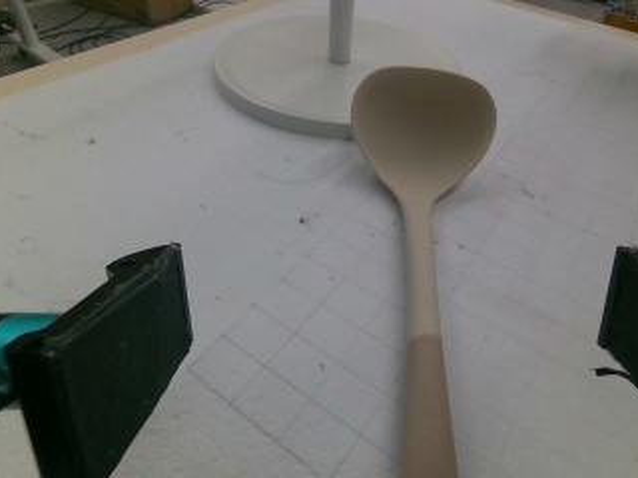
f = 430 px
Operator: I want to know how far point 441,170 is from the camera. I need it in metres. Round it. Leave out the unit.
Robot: 0.26
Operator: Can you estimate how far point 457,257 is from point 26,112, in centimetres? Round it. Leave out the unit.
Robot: 30
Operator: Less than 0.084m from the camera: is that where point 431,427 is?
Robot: No
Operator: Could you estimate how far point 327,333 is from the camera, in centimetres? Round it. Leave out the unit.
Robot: 19
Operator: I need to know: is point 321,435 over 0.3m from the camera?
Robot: No
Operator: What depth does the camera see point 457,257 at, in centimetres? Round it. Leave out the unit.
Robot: 23
